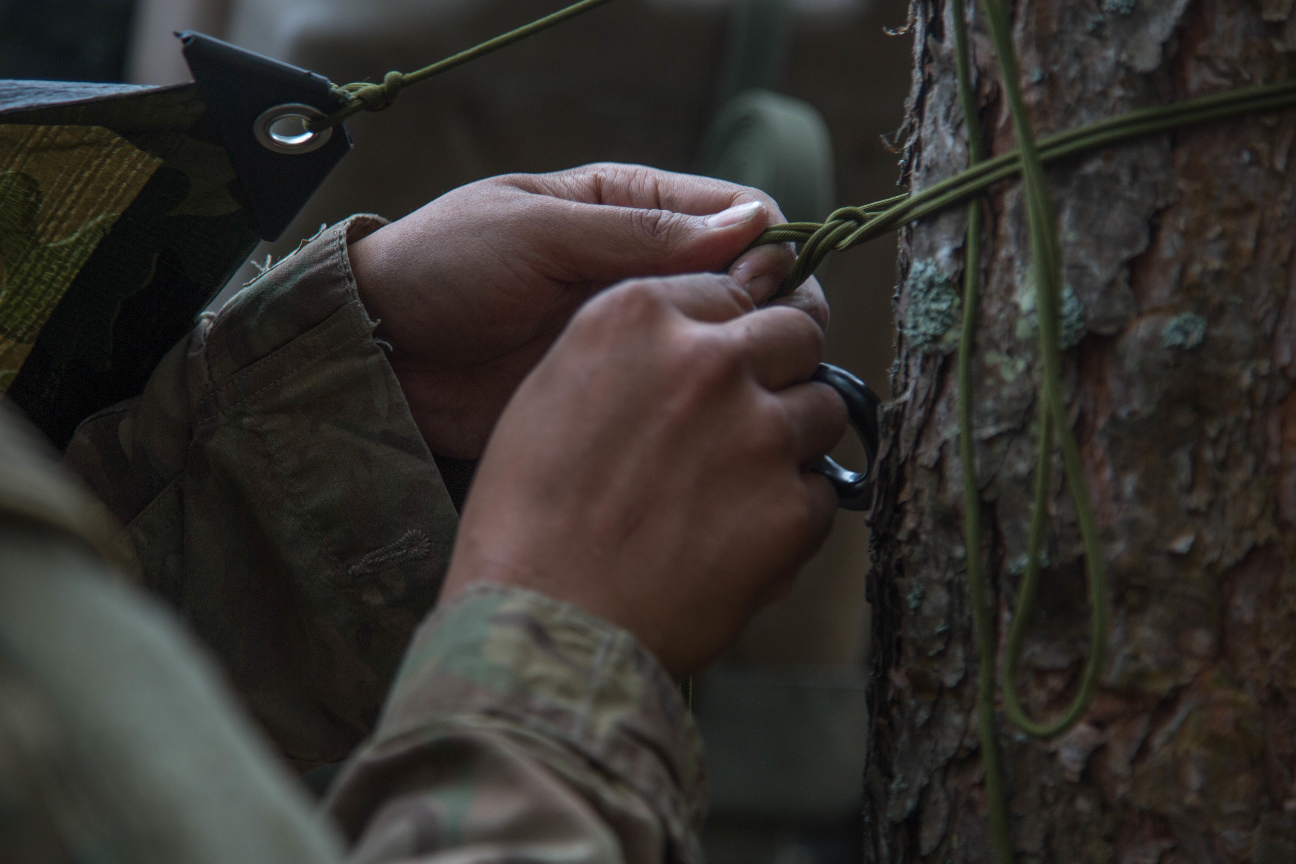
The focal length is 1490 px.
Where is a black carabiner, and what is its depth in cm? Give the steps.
Location: (862, 426)
Edge pixels: (848, 372), (857, 509)
Apparent size = sqrt((857 - 848)^2 + (509 - 372)^2) = 137 px
Physical size ≈ 4.3 cm
Distance = focal length * physical size / apparent size = 1490 * 4.3 / 137 = 46.8 cm
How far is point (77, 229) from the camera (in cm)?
54.0
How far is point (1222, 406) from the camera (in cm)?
39.7
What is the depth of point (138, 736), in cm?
29.7
